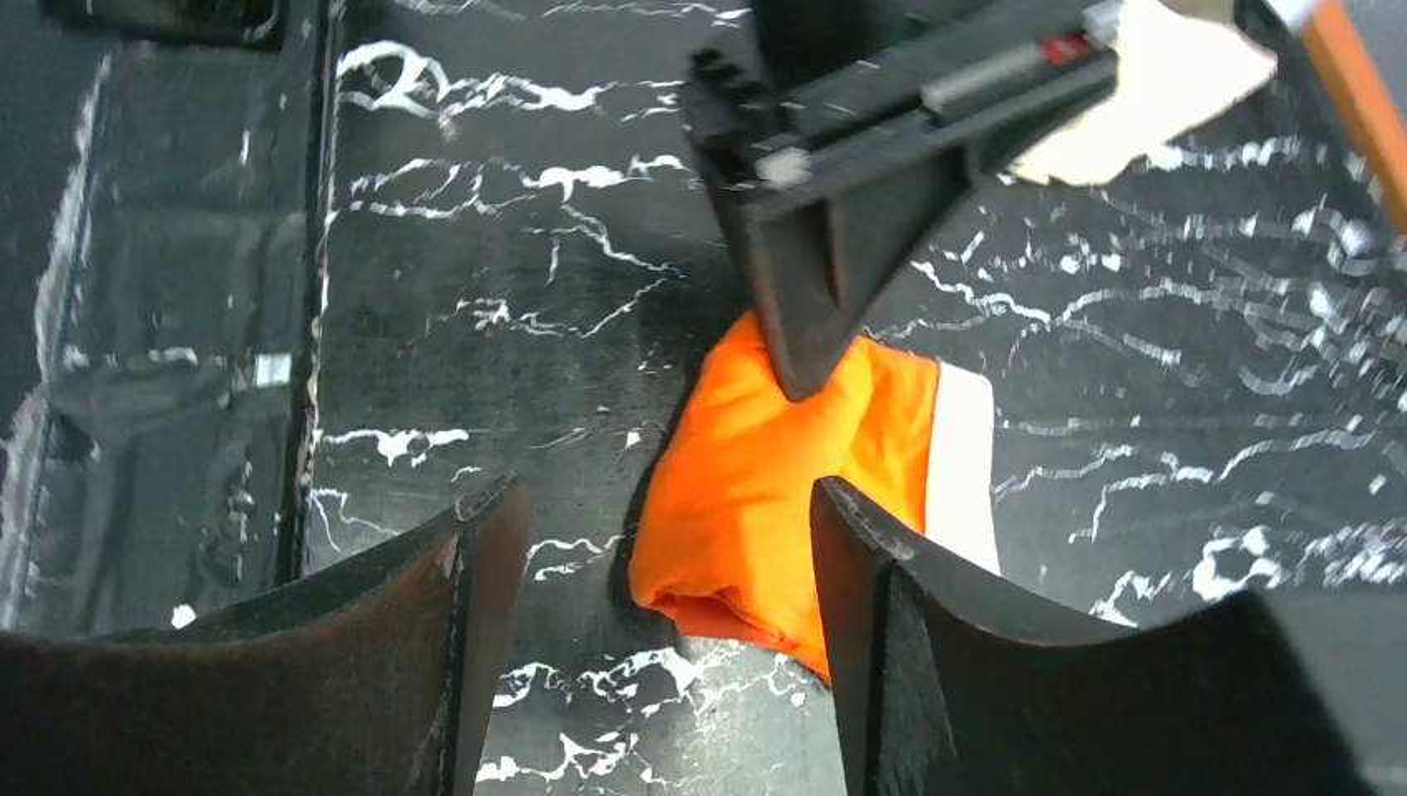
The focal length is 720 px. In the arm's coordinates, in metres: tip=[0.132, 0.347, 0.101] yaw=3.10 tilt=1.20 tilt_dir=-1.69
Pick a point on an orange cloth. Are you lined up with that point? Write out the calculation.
Orange cloth: pixel (720, 564)
Going straight down, the gripper lands at: (630, 538)
Error right in the image ≈ 0.022 m
Error up in the image ≈ -0.009 m
Image right, in the arm's axes = (cos(yaw), sin(yaw)) = (cos(3.10), sin(3.10)) = (-0.999, 0.042)
Image up, in the arm's axes = (-sin(yaw), cos(yaw)) = (-0.042, -0.999)
Move = error right × image right + error up × image up = 0.022 × (-0.999, 0.042) + (-0.009) × (-0.042, -0.999) = (-0.022, 0.010) m
Target = tip + move = (0.132, 0.347) + (-0.022, 0.010) = (0.110, 0.357) m
Distance to move = √((-0.022)² + 0.010²) = 0.024 m
Lined up (within 0.02 m)? 0.024 ≥ 0.02, so no
